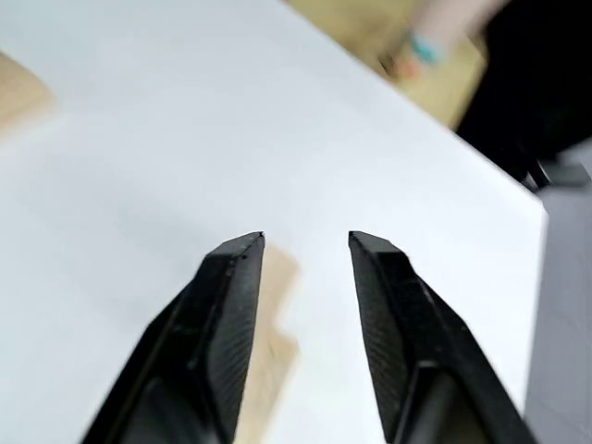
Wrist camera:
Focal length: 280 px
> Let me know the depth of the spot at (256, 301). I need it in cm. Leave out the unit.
8.4
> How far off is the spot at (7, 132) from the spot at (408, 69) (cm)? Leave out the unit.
41.9
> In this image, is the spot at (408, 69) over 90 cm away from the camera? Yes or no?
No.
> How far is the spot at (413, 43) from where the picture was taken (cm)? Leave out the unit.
35.1
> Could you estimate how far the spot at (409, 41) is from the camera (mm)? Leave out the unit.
353
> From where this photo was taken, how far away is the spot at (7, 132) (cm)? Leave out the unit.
18.9
